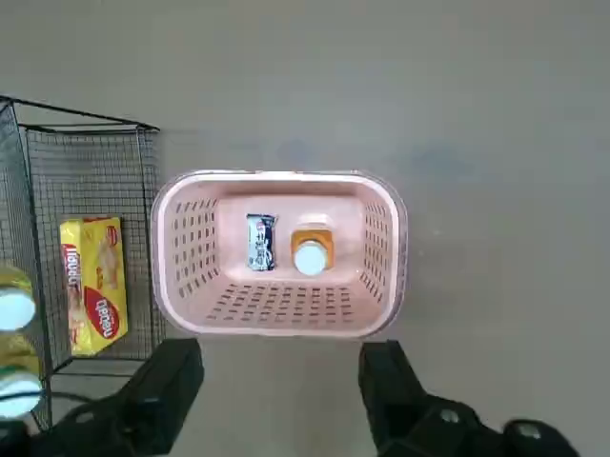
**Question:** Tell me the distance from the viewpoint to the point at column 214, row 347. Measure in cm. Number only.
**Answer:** 62.9

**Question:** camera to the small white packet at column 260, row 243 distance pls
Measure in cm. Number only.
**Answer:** 58.1

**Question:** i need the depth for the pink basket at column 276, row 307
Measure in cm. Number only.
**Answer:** 52.1

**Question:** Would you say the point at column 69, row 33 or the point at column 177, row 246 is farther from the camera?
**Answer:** point at column 69, row 33

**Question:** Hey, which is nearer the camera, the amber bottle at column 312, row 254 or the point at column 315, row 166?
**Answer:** amber bottle at column 312, row 254

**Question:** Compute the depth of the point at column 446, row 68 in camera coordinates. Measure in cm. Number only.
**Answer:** 55.7

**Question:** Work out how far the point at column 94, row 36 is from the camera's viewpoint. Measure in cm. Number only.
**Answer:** 57.8

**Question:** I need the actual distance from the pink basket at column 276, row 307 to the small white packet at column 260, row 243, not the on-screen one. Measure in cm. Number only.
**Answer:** 11.1

